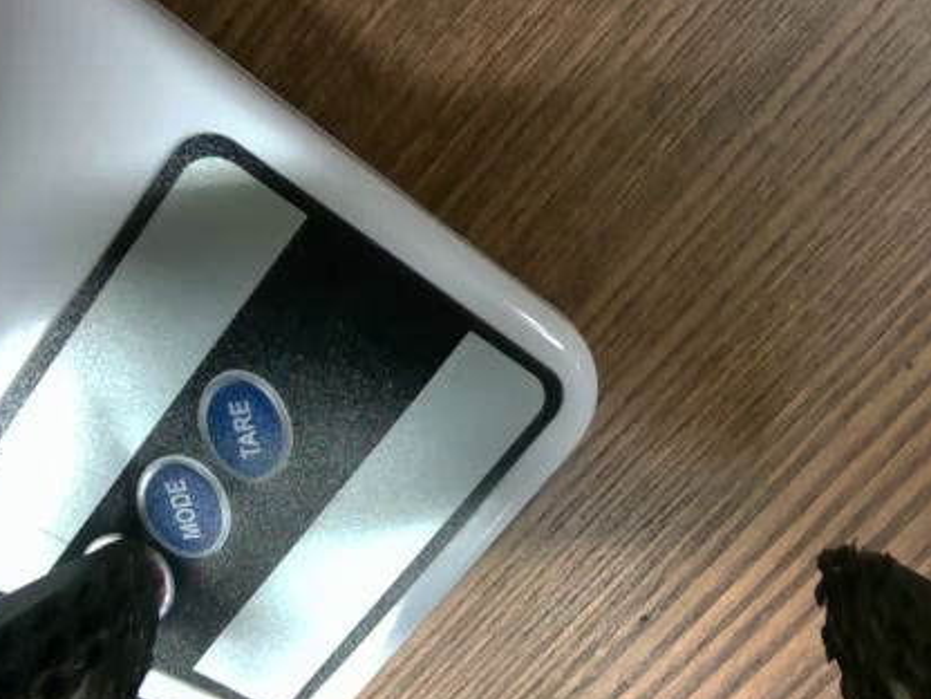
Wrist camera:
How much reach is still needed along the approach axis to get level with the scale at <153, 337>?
0.5 cm.
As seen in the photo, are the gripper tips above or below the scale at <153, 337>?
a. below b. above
a
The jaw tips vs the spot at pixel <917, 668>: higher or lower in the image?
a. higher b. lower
a
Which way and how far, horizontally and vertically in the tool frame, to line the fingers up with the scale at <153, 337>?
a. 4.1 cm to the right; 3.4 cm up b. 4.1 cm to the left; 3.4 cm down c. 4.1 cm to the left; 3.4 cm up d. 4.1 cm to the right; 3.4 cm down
c
